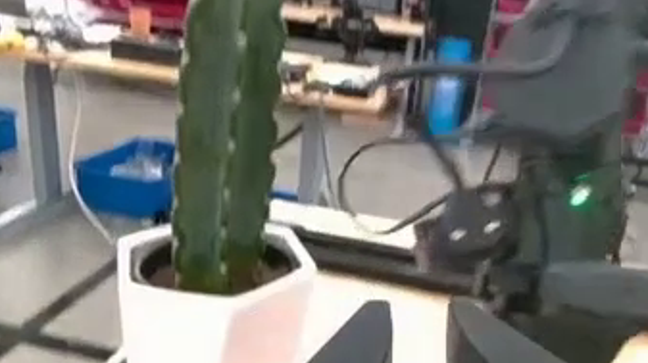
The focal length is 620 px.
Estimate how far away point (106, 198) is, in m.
2.768
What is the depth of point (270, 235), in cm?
49.0
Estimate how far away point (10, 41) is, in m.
2.127
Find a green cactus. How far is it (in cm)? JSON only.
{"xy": [233, 27], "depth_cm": 35.0}
